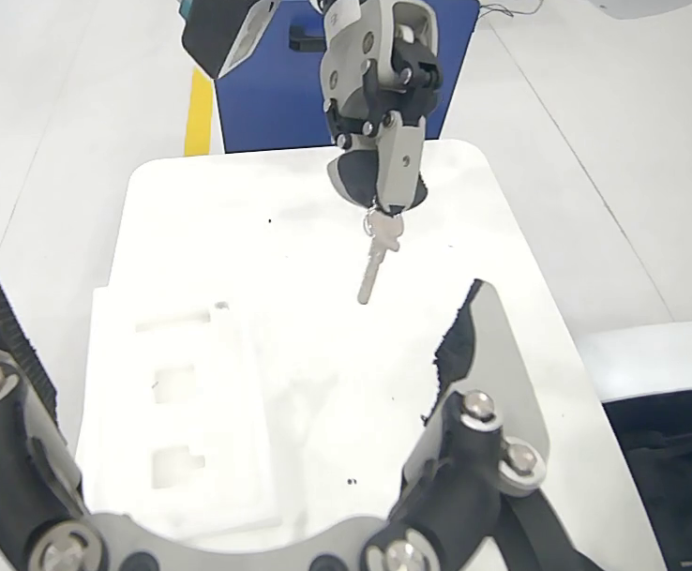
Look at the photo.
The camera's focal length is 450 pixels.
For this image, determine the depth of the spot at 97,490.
about 41.6 cm
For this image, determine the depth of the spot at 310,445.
about 50.9 cm
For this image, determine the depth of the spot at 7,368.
about 7.6 cm
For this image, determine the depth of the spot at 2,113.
about 161.9 cm
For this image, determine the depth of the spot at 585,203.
about 167.6 cm
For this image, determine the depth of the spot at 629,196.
about 171.1 cm
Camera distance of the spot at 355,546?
about 6.5 cm
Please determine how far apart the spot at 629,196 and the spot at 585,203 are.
about 16.4 cm
